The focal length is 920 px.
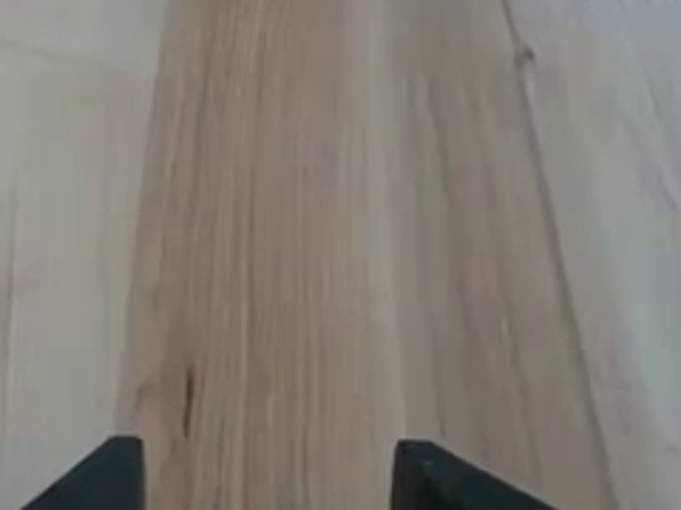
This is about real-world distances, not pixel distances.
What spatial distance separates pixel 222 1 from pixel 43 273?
0.078 meters

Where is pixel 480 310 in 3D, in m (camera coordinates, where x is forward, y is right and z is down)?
(0.165, 0.023, 0.010)

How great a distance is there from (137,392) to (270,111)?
0.222 ft

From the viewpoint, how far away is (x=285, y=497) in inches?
4.97

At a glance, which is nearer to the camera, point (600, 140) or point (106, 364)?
point (106, 364)

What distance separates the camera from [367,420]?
0.460 ft

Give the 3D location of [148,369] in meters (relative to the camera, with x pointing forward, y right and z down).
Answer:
(0.128, -0.027, 0.016)

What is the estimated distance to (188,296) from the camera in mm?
140

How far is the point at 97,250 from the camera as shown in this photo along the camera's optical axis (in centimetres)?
13.6

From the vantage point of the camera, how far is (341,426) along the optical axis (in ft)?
0.452

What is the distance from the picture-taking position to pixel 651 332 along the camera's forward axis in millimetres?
181

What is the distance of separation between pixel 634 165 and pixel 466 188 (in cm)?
4.7

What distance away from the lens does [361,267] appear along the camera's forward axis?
15.9cm

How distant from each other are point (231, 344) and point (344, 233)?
3.5cm

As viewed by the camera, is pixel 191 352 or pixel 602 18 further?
pixel 602 18

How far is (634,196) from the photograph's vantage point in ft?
0.671

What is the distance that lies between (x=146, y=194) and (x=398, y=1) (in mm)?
89

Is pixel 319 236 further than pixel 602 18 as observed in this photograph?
No

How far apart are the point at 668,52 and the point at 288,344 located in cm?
14.9

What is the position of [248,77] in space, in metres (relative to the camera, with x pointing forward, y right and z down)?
(0.175, -0.018, -0.033)

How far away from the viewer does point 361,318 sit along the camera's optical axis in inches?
6.01
